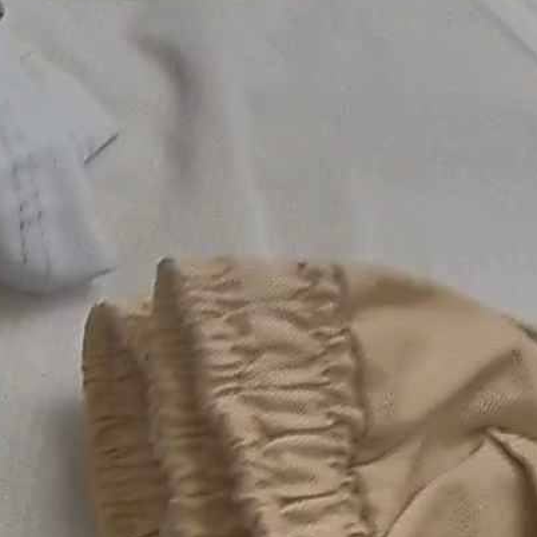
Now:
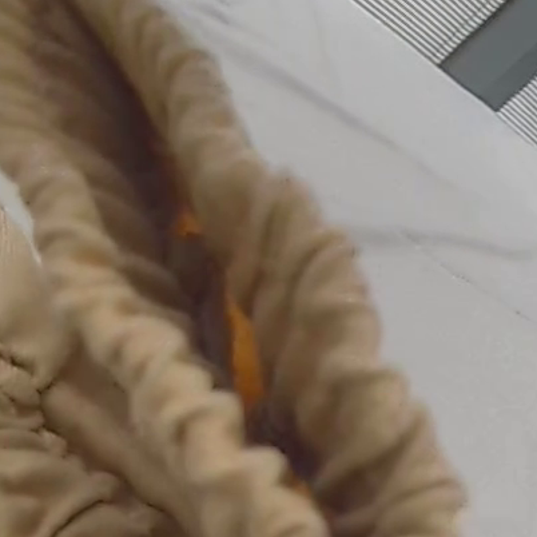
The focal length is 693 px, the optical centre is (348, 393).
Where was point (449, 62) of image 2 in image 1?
out of view
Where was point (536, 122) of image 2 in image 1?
out of view
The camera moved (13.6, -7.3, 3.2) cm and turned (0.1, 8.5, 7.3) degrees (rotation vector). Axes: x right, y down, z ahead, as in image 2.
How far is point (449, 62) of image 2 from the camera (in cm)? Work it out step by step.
Match in image 1: out of view, so can't triangulate
Depth ≈ 131.5 cm
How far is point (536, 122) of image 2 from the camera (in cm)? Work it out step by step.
Match in image 1: out of view, so can't triangulate
Depth ≈ 136.2 cm
